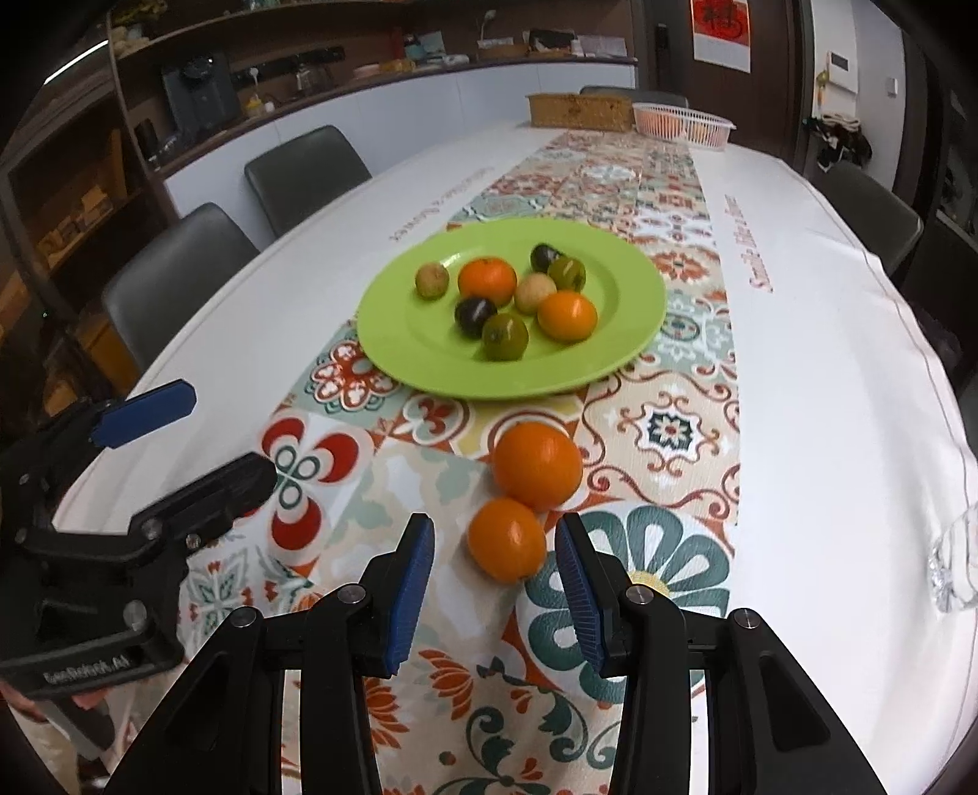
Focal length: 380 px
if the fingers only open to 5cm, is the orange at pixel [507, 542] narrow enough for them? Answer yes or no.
yes
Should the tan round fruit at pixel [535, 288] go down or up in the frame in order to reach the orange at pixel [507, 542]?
down
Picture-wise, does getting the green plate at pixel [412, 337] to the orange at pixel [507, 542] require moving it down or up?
down
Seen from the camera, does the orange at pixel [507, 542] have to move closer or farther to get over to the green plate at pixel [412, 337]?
farther
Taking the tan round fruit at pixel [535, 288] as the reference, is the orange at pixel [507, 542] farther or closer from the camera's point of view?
closer
